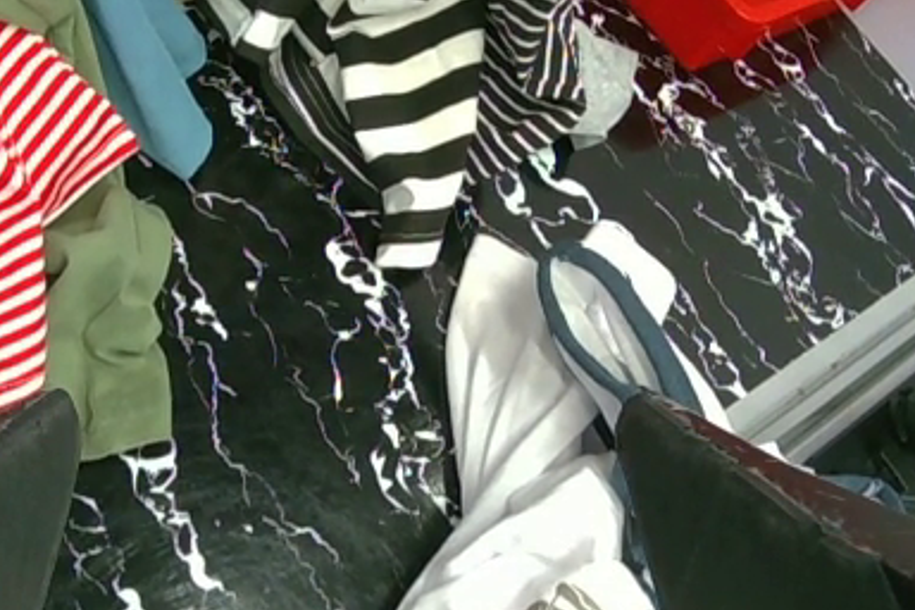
How far are the tips of the gripper jaws from the striped cloth near [399, 1] (inches)? Answer in JSON.
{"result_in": 16.1}
